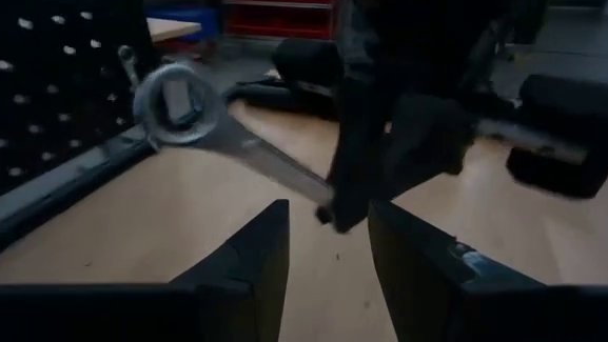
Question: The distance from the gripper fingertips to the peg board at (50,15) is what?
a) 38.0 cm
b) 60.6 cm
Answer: a

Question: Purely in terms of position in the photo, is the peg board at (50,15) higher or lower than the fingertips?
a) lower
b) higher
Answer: b

